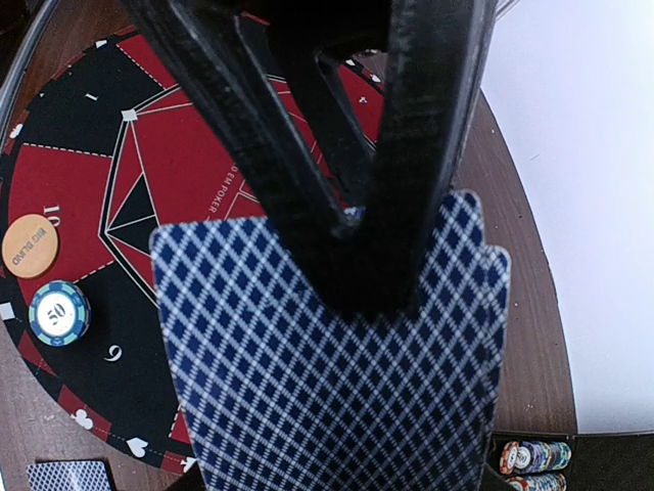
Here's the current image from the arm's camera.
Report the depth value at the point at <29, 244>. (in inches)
7.3 inches.

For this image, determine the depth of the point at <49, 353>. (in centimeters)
17.4 centimeters.

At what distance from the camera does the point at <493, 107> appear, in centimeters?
59.3 centimeters.

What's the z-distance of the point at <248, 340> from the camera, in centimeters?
5.3 centimeters.

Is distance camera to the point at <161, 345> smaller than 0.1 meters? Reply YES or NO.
NO.

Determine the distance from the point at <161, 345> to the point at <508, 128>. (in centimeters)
63.8 centimeters.

